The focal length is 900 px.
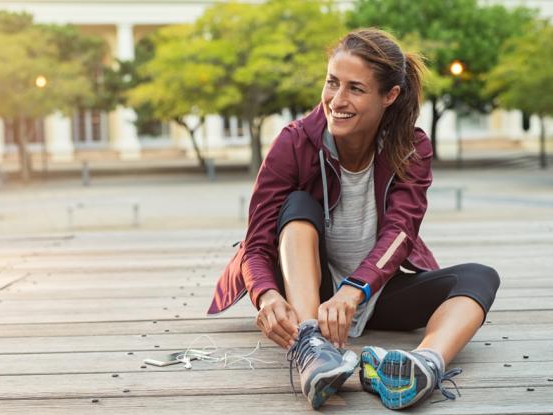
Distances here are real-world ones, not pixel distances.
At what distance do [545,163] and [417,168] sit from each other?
113ft

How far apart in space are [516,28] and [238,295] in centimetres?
3742

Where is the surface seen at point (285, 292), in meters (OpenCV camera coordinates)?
(0.03, 0.31, 3.25)

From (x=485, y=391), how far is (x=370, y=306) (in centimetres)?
85

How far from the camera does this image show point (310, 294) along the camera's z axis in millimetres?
3075

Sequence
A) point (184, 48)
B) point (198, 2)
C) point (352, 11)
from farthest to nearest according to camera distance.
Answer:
point (198, 2) > point (352, 11) > point (184, 48)

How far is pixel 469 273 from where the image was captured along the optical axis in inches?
132

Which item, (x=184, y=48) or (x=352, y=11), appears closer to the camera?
(x=184, y=48)

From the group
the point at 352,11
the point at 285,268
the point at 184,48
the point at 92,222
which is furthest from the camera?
the point at 352,11

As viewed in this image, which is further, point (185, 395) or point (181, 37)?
point (181, 37)

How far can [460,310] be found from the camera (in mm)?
3168

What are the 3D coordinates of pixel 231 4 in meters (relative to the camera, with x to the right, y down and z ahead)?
(-1.54, -6.95, 30.69)

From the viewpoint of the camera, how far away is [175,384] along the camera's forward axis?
2.90 meters

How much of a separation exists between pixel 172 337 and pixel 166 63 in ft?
89.5

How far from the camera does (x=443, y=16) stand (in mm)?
37141

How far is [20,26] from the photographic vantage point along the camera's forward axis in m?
36.7

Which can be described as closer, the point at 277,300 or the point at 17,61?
the point at 277,300

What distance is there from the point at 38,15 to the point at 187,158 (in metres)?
11.5

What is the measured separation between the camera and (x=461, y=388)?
2826 mm

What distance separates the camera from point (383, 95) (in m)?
3.35

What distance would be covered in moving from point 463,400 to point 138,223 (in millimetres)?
12160

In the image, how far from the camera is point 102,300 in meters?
4.56

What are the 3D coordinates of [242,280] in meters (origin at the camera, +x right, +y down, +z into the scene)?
(-0.13, 0.28, 3.48)
